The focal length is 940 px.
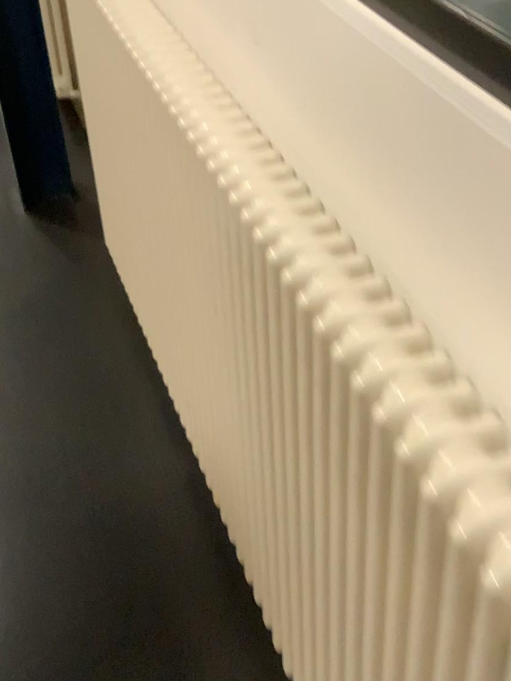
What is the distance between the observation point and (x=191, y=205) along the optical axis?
1280 mm

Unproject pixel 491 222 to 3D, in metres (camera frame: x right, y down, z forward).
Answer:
(0.19, -0.10, 0.75)

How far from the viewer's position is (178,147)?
1.26 metres

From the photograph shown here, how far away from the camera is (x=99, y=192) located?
2.23m

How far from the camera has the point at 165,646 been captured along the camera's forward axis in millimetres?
1622

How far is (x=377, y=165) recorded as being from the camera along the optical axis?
95cm

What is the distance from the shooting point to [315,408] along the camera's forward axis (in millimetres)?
951

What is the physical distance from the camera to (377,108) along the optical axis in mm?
915

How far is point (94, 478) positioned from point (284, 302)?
1081mm

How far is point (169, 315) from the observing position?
1.65 metres

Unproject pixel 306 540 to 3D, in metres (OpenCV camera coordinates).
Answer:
(0.06, 0.24, 1.14)

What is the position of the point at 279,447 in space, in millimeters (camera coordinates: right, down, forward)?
(30, 130, 1147)

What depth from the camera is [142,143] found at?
5.32 ft

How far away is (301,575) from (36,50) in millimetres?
1963
